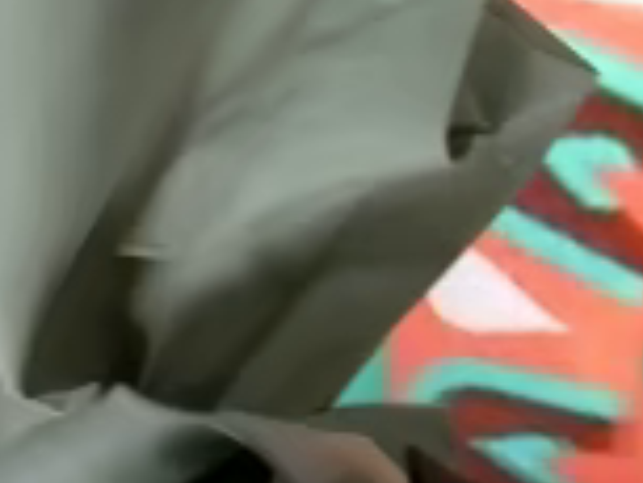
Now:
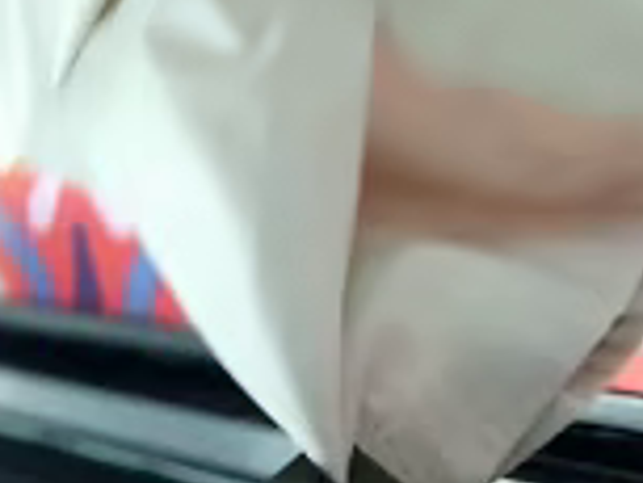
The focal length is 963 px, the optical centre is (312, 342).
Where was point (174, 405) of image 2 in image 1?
out of view
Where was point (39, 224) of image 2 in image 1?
out of view
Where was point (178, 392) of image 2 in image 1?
out of view
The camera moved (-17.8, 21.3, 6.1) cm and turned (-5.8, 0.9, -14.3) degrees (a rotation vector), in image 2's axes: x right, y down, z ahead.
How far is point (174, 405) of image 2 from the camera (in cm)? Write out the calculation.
In image 1: out of view, so can't triangulate
Estimated depth: about 52.6 cm
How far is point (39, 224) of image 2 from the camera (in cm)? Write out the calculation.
In image 1: out of view, so can't triangulate
Estimated depth: about 55.6 cm
